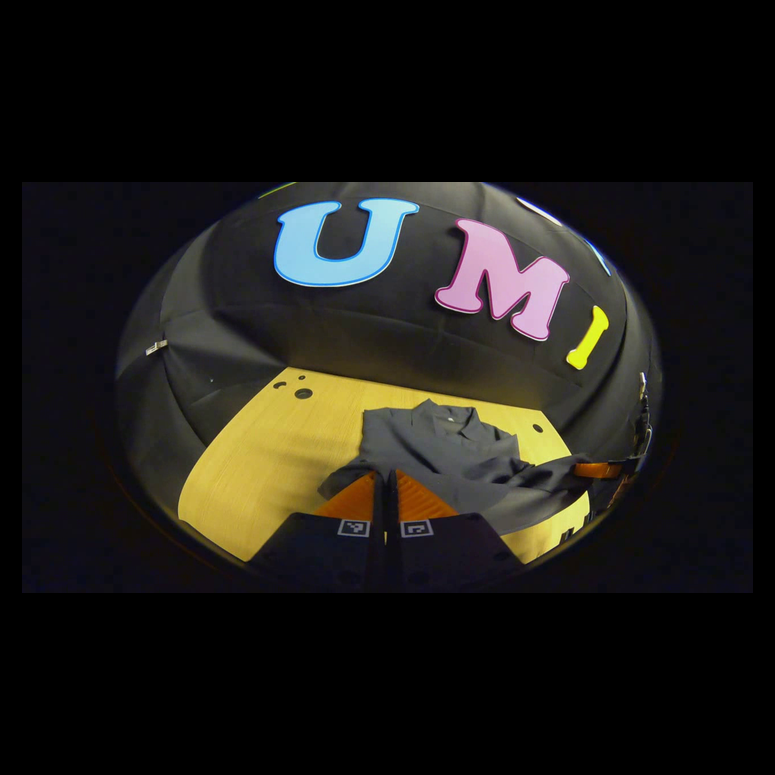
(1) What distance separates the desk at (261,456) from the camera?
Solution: Around 29.8 centimeters
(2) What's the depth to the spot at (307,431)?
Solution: Around 39.0 centimeters
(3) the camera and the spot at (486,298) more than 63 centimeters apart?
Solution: No
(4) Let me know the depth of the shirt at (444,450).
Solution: Around 39.5 centimeters
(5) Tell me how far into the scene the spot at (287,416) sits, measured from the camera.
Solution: Around 41.9 centimeters
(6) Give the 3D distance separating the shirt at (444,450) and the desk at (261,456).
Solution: Around 41.2 centimeters
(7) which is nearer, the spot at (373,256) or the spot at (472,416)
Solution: The spot at (373,256)
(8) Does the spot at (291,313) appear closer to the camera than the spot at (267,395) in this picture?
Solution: Yes
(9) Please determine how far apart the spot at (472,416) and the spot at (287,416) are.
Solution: Around 52.5 centimeters
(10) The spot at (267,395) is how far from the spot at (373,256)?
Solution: Around 51.1 centimeters
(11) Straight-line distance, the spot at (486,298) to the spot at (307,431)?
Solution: Around 54.6 centimeters
